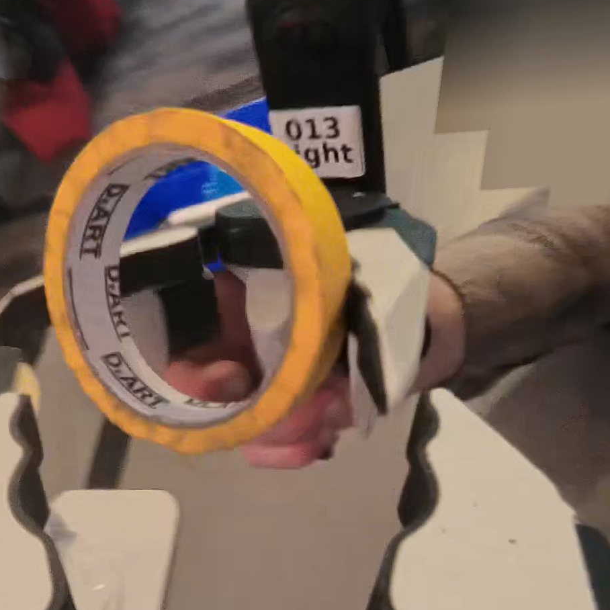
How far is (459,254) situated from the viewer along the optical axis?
1.103 ft

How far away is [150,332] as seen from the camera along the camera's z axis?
8.65 inches

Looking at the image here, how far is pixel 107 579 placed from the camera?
44.2 centimetres

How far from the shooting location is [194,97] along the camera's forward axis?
102.18 inches

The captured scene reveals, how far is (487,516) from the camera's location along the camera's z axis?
8.6cm

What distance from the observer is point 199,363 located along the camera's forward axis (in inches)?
9.40

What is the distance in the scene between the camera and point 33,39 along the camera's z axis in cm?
258.9

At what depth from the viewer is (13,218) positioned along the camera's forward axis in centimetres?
251.8

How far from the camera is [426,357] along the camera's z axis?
0.935ft
